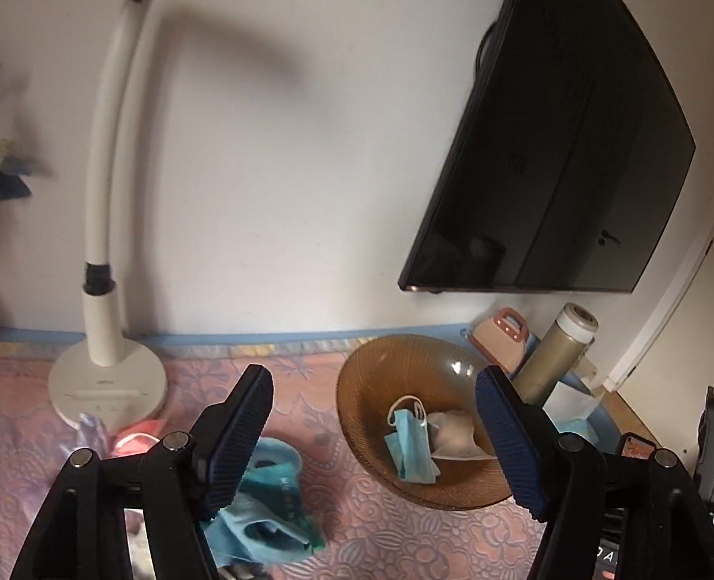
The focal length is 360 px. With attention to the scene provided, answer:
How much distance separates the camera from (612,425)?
0.453 m

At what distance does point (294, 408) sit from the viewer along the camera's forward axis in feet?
1.353

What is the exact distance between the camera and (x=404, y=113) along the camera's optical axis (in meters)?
0.409

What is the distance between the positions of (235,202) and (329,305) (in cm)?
22.4

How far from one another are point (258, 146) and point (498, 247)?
0.345m

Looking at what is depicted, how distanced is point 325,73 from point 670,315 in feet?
8.443

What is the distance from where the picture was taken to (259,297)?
48.7 cm

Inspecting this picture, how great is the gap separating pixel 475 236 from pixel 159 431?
17.11 inches

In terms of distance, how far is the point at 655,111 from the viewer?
1.511 ft

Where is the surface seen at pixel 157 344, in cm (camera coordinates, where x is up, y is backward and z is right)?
(-7.7, -43.2, -27.7)

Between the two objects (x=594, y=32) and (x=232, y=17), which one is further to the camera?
(x=594, y=32)

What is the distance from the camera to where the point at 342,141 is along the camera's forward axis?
15.86 inches

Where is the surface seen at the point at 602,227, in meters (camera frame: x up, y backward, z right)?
(0.123, -0.580, 0.490)

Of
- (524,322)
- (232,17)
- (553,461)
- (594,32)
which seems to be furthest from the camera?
(524,322)

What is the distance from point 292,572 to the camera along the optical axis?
0.246m

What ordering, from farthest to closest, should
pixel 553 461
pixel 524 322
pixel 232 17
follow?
pixel 524 322
pixel 232 17
pixel 553 461

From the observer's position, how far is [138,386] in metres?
0.342

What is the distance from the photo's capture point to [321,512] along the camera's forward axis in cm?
31.2

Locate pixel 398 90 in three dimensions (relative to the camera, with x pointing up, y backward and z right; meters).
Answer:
(0.245, -0.386, 0.050)

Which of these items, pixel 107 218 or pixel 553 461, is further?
pixel 107 218

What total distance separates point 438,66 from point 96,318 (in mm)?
510

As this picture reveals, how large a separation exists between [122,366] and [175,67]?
34.3cm

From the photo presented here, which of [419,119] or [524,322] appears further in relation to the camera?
[524,322]
